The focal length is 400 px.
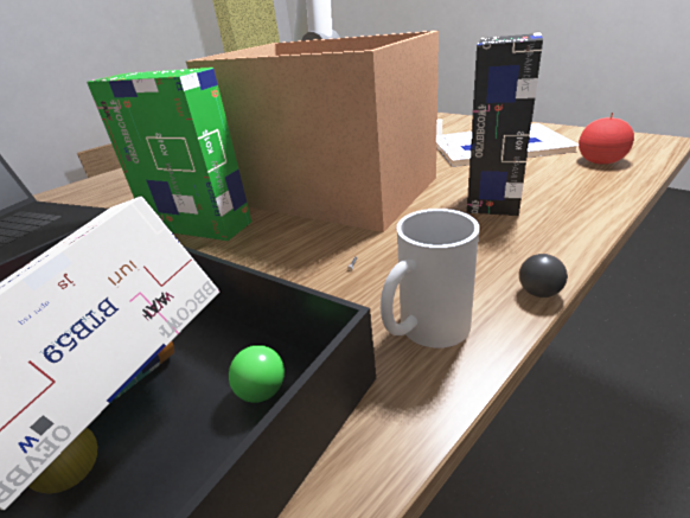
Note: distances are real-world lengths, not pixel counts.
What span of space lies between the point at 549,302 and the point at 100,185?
852 mm

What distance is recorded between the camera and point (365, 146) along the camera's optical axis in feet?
1.597

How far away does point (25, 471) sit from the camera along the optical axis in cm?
22.4

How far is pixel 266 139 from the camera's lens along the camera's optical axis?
56.4 cm

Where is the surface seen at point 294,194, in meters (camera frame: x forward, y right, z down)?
(0.591, -0.074, -0.094)

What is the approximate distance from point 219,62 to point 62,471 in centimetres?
48.6

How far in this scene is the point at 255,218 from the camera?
618 millimetres

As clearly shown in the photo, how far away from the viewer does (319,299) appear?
31.4cm

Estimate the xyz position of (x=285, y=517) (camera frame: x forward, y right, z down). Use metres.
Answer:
(0.251, -0.037, 0.159)

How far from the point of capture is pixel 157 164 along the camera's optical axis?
21.20 inches

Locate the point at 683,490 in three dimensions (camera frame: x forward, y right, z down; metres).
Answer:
(0.961, 0.798, 0.544)

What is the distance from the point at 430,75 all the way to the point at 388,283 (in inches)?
15.58

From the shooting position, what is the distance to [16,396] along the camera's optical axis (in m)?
0.222

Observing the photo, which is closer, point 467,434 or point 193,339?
point 467,434

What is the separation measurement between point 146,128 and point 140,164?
0.060 m

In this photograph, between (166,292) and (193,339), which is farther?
(193,339)

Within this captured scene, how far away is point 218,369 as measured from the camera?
35.7 centimetres

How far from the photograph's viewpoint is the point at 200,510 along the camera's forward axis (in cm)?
19.1

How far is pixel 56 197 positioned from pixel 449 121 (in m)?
0.868

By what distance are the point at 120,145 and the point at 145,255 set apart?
0.356 meters
